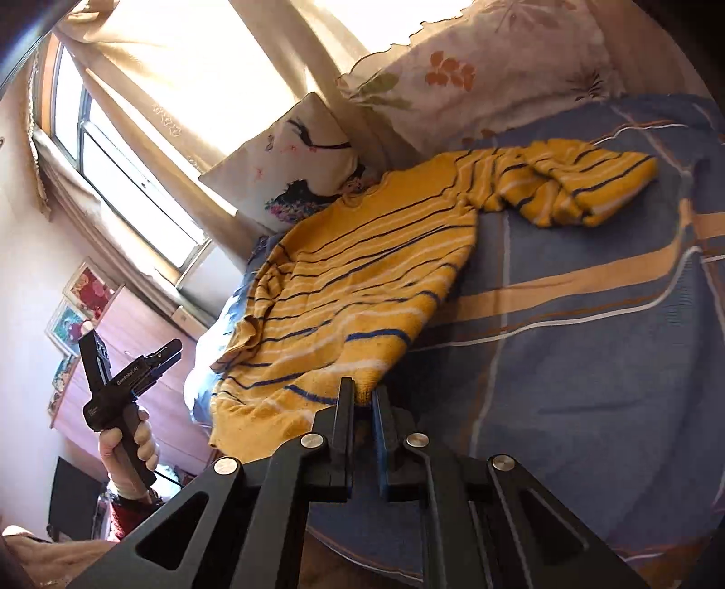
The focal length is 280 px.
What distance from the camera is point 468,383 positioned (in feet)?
0.55

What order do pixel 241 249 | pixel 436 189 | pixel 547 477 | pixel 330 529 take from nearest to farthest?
1. pixel 547 477
2. pixel 330 529
3. pixel 436 189
4. pixel 241 249

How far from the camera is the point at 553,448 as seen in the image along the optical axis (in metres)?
0.11

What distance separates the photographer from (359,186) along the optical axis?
545 mm

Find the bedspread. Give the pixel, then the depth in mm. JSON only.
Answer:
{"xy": [589, 363], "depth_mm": 117}

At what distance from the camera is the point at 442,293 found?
18.2 centimetres

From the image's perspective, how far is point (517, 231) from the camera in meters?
0.22

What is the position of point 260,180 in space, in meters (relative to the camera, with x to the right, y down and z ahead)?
(-0.204, -0.273, 0.509)

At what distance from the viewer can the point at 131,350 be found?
1361 millimetres

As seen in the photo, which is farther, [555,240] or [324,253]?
[324,253]

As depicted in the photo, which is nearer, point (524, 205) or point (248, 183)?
point (524, 205)

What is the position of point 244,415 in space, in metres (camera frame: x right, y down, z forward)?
(-0.119, 0.109, 0.259)

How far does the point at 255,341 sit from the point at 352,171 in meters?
0.38

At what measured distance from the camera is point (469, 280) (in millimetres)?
223

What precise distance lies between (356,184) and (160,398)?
180.0 centimetres

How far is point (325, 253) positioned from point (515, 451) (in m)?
0.41

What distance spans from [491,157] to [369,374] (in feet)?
0.97

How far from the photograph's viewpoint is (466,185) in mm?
301

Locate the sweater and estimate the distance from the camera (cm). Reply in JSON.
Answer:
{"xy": [363, 281], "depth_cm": 31.4}
